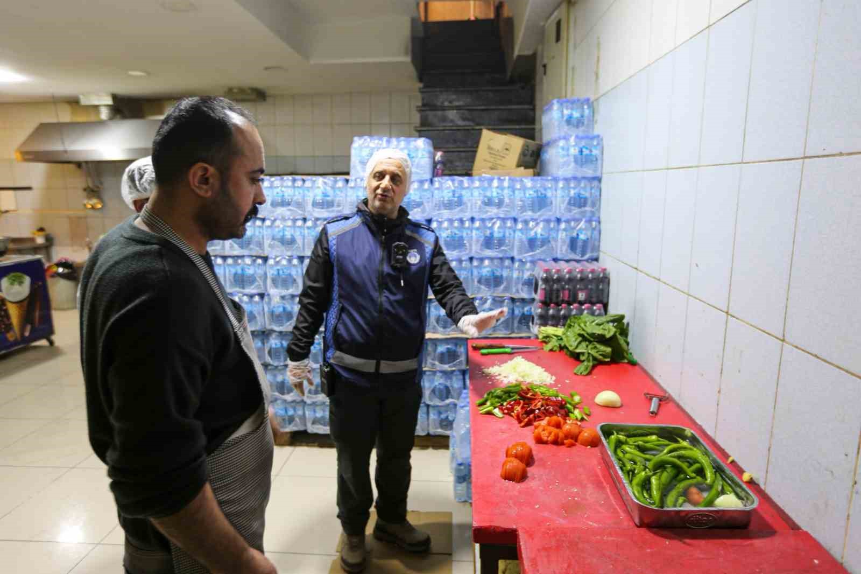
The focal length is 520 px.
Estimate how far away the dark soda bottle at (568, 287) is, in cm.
284.8
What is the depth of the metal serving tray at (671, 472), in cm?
116.9
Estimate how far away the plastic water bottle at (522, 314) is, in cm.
334.2
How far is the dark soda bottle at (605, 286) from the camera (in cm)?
284.8
